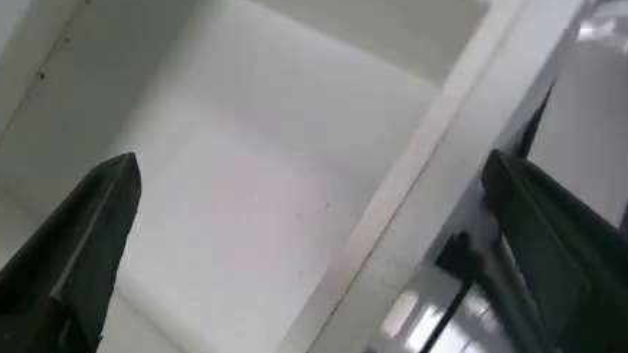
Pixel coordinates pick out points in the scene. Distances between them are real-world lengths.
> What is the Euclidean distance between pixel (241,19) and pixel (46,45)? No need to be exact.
Roughly 224 mm
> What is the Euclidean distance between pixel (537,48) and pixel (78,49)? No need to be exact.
Roughly 449 mm
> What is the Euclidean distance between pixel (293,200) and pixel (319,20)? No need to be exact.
Roughly 148 mm
